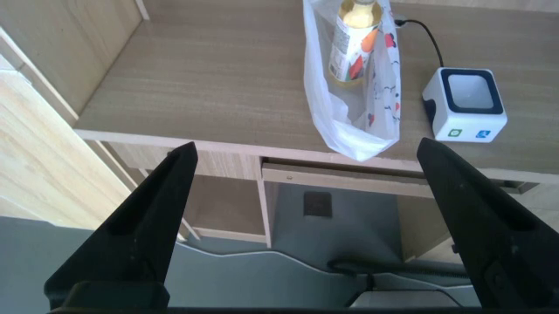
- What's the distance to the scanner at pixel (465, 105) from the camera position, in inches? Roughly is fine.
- Close to 18in.
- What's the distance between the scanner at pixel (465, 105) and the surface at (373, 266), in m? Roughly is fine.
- It's about 0.76m.
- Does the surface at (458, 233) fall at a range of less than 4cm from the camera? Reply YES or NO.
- NO
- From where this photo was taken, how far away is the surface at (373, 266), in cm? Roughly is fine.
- About 105cm from the camera.
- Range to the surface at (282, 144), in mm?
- About 473mm from the camera.
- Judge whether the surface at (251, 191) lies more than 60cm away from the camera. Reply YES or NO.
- YES
